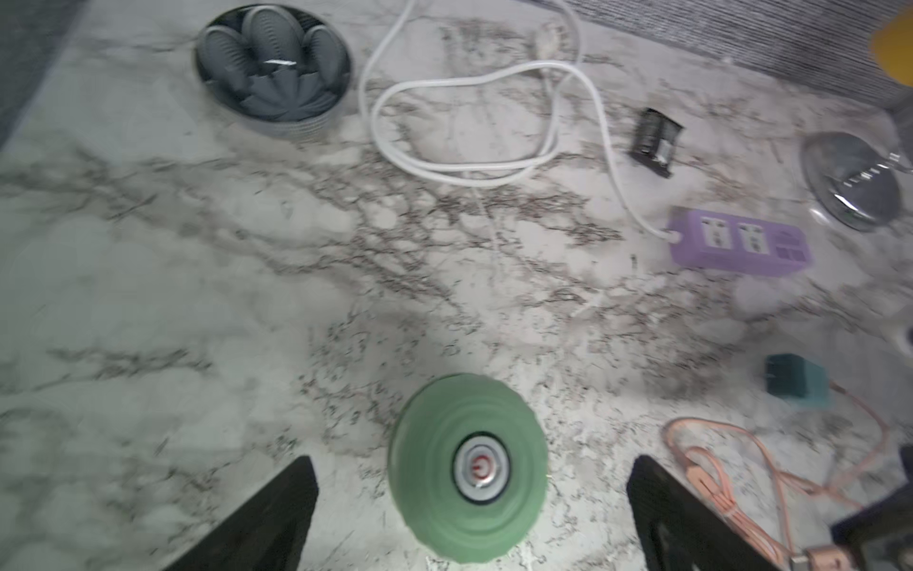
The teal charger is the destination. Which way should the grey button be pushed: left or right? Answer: Right.
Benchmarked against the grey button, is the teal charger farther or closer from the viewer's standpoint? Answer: Farther.
